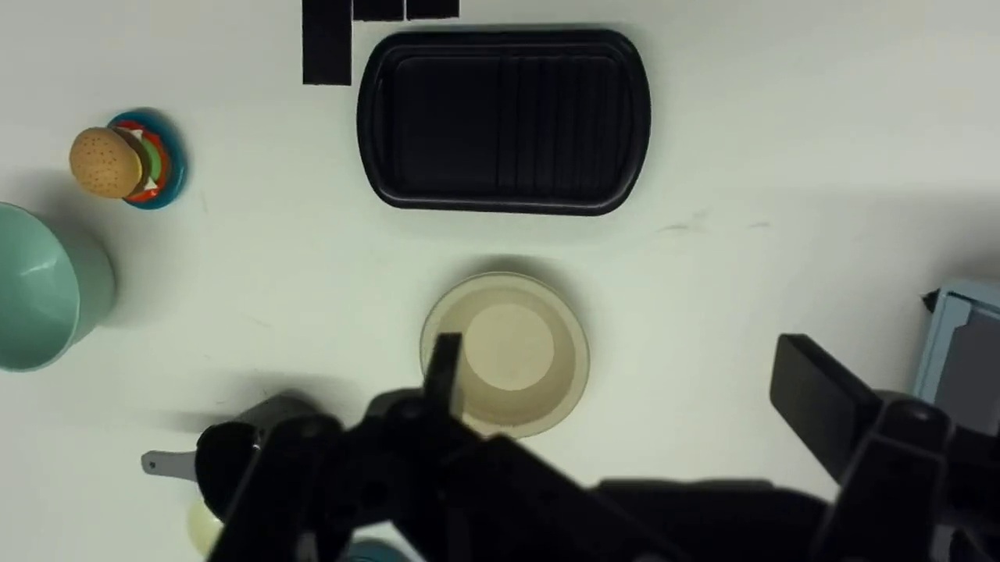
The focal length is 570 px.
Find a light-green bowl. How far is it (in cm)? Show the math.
Location: (57, 278)
Opposite edges: (57, 221), (57, 358)
Size in pixels = 358 − 221 = 137 px
True size ≈ 13.8 cm
Distance = focal length × true size ÷ size in pixels = 570 × 13.8 ÷ 137 = 57.4 cm
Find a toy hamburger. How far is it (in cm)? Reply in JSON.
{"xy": [126, 154], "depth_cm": 54.4}
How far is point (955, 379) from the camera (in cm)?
45.3
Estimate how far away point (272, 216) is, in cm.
58.0
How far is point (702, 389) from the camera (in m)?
0.535
